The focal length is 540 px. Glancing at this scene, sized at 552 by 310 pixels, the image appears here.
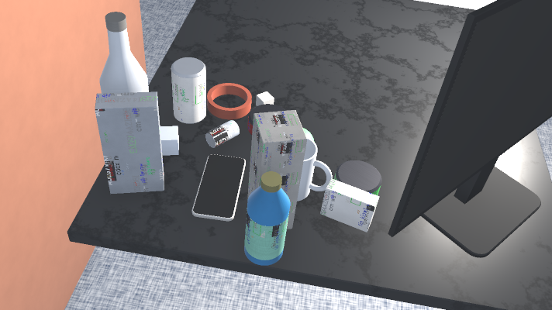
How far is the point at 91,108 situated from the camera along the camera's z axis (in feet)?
4.97

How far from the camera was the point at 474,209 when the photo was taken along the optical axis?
3.240ft

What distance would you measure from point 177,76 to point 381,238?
1.562 ft

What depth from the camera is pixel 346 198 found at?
0.91 meters

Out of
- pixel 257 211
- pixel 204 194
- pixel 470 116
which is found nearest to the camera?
pixel 470 116

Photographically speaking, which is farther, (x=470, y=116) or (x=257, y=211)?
(x=257, y=211)

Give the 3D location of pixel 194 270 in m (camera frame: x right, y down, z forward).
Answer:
(-0.254, 0.360, 1.699)

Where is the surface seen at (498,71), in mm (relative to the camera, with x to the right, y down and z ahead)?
(273, -103, 667)

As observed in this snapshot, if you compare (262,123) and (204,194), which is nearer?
(262,123)

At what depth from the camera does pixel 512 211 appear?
3.257 ft

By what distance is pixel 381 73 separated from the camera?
1.29 m

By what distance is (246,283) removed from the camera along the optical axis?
5.519 feet

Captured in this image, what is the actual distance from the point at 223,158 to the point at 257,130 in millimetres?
236

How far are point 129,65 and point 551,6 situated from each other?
60.1 centimetres

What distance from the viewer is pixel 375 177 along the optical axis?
98.9 cm

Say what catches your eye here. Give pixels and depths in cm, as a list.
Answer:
- box (349, 204): 91.7 cm
- can (360, 176): 98.9 cm

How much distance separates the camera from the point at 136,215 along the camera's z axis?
0.93 metres

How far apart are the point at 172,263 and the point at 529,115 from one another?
117.5cm
